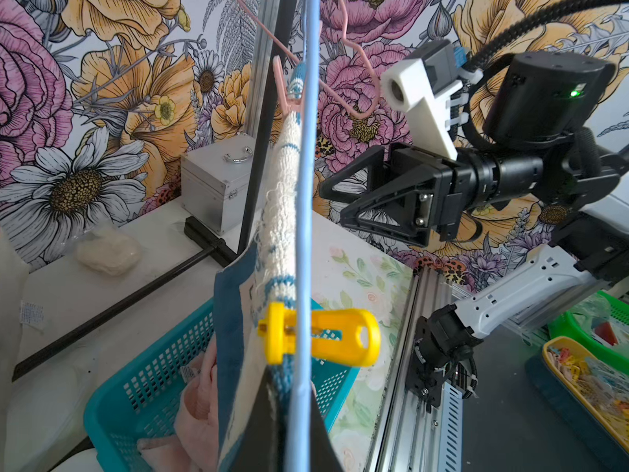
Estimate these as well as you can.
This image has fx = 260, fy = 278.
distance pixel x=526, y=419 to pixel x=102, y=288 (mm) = 927
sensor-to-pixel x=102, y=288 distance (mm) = 504
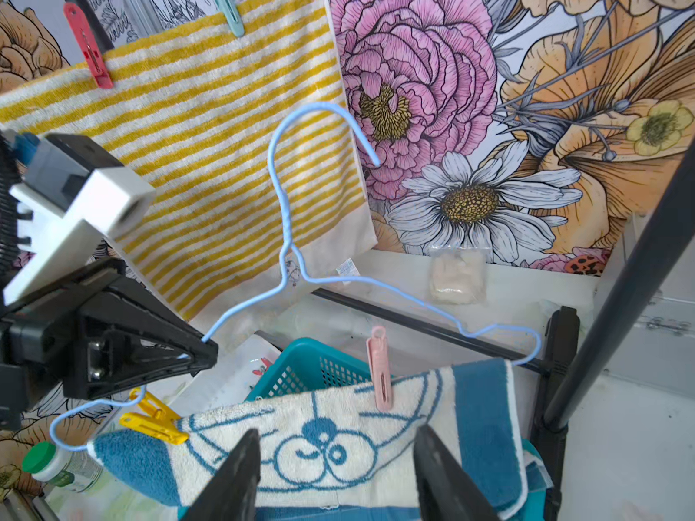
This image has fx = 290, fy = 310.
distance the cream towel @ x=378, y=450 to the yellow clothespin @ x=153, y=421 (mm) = 184
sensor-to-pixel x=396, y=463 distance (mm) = 246
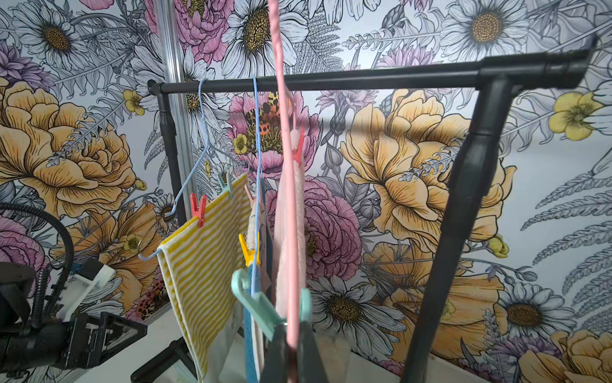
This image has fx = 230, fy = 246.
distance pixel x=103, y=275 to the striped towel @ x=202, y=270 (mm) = 173
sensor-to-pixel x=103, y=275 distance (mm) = 360
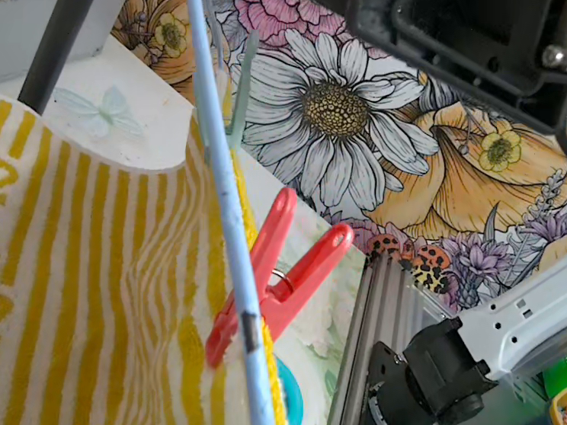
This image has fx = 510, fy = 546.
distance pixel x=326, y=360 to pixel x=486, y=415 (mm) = 291
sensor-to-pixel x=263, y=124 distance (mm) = 848
